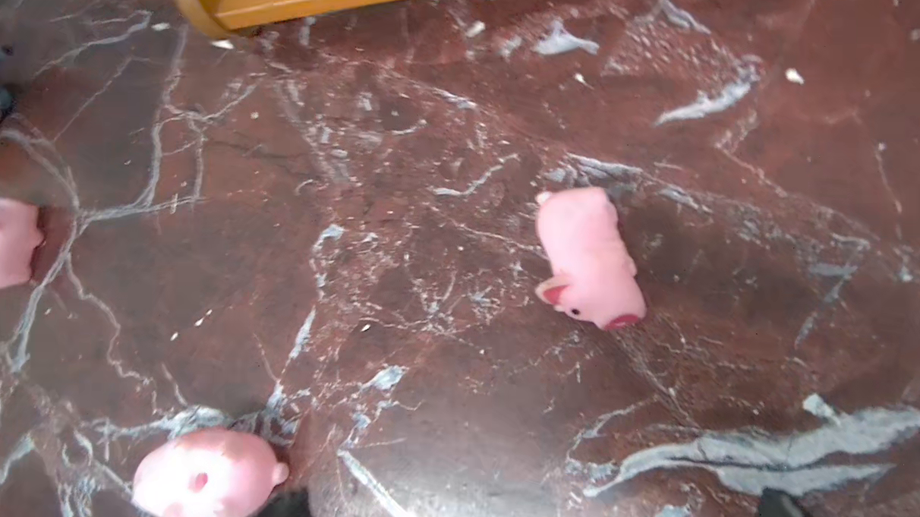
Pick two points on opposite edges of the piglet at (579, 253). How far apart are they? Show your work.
Physical size ≈ 4.2 cm
Opposite edges: (563, 191), (598, 326)
Apparent size = √((598 - 563)² + (326 - 191)²) = 139 px
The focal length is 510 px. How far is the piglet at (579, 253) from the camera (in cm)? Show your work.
Distance from the camera = focal length · physical size / apparent size = 510 · 4.2 / 139 = 15.4 cm
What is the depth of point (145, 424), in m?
0.23
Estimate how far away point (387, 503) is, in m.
0.19
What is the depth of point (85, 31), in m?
0.30
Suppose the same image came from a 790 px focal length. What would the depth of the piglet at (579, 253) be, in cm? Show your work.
Distance from the camera = focal length · physical size / apparent size = 790 · 4.2 / 139 = 23.9 cm
